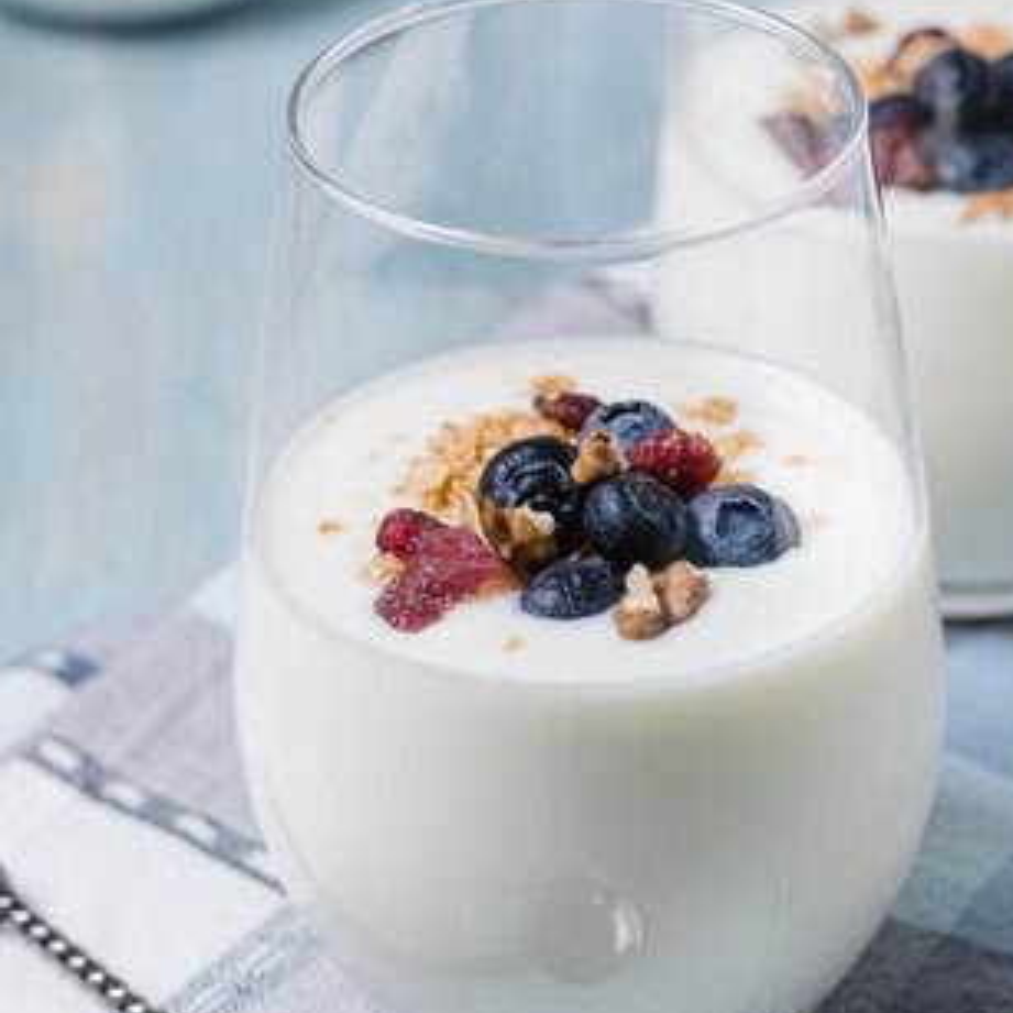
Camera-to-clear drinking glass at x=635, y=720 range?
1. 53.4cm
2. 27.9cm
1
What distance is there between the clear drinking glass at x=635, y=720 and the spot at pixel x=44, y=823?
1. 12.2cm
2. 6.4cm
1
Distance of the spot at pixel x=420, y=513 from the lens?
1. 55.3cm
2. 30.6cm
1
